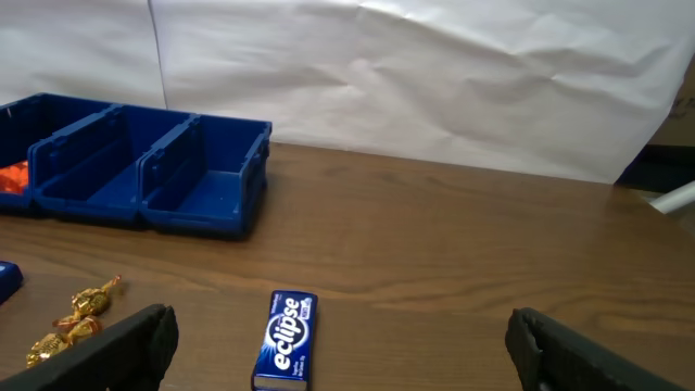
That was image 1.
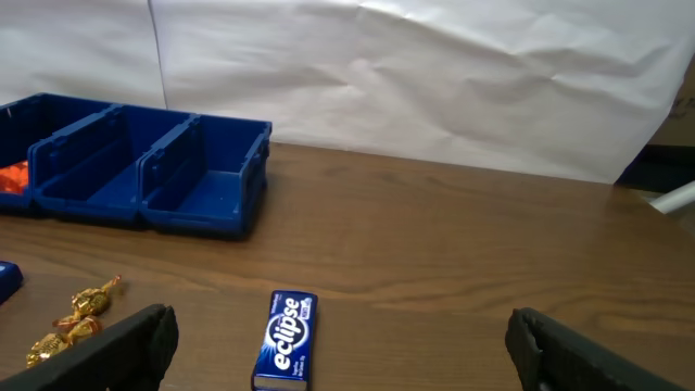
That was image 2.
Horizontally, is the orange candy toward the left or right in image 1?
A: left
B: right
A

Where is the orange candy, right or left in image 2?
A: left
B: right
A

